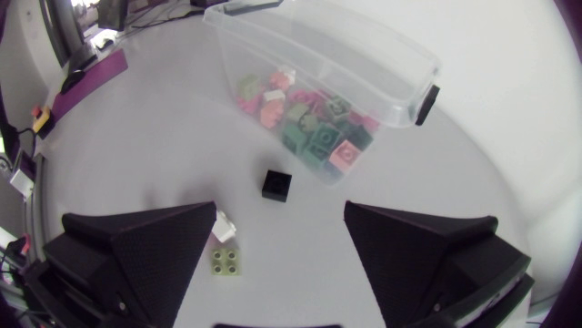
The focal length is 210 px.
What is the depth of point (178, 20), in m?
0.669
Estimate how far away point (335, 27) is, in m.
0.281
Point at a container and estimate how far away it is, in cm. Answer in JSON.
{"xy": [400, 68], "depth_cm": 24.2}
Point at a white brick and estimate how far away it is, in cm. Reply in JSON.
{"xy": [225, 228], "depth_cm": 20.9}
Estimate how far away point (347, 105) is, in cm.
15.9
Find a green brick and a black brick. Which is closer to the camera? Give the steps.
Green brick: at (227, 261), depth ≈ 19.7 cm
Black brick: at (276, 184), depth ≈ 25.6 cm
Compare the depths: 19.7 < 25.6
Closer to the camera: green brick
